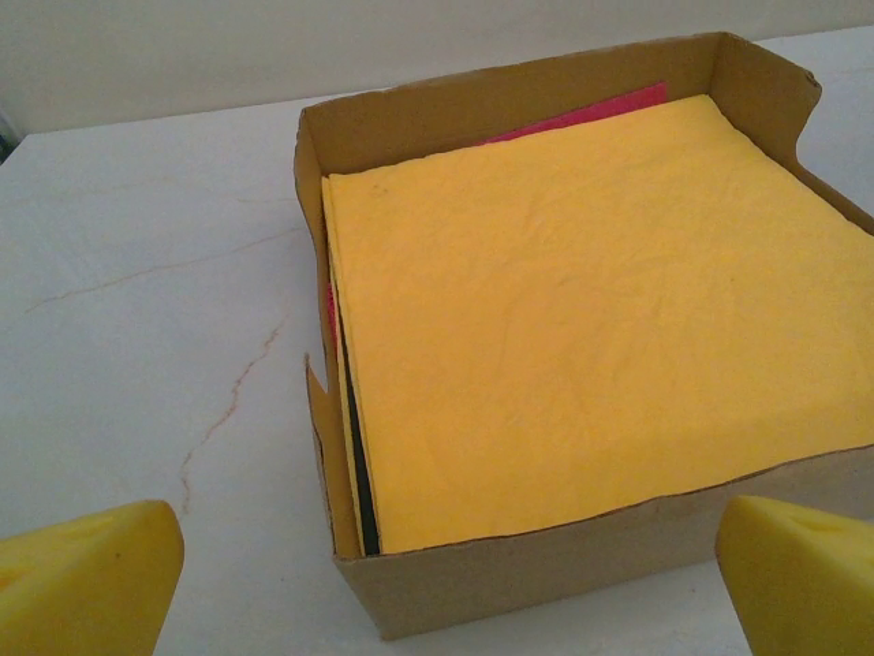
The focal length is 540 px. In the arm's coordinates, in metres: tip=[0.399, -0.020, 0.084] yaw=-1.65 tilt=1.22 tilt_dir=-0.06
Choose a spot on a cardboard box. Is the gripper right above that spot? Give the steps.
Cardboard box: pixel (409, 602)
Where the gripper would land: (453, 569)
Gap right in the picture: about -0.011 m
Gap up in the picture: about 0.000 m
Picture right, in the arm's axes = (cos(yaw), sin(yaw)) = (cos(-1.65), sin(-1.65)) = (-0.079, -0.997)
Picture up, in the arm's axes = (-sin(yaw), cos(yaw)) = (0.997, -0.079)
Move = gap right * picture right + gap up * picture up = -0.011 * (-0.079, -0.997) + 0.000 * (0.997, -0.079) = (0.001, 0.011) m
Target = tip + move = (0.399, -0.020) + (0.001, 0.011) = (0.400, -0.009) m
Length of the move = sqrt(0.001^2 + 0.011^2) = 0.011 m
Lined up (within 0.02 m)? 0.011 < 0.02, so yes
